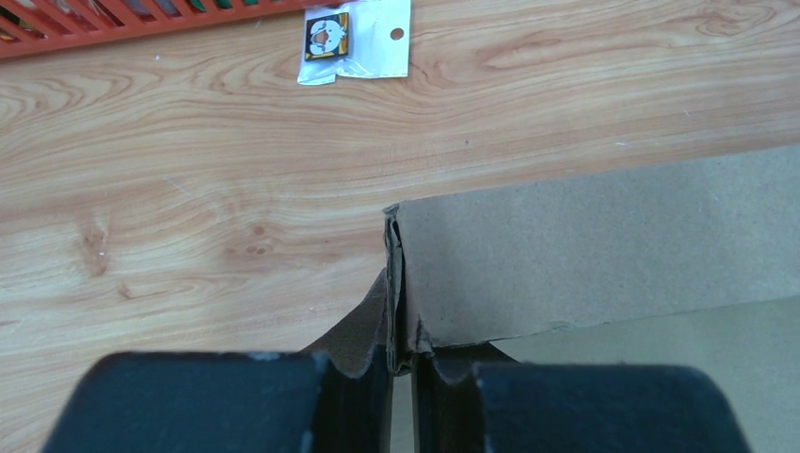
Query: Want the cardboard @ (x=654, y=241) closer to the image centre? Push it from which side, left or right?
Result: right
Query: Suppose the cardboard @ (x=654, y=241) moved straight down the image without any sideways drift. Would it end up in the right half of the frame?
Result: yes
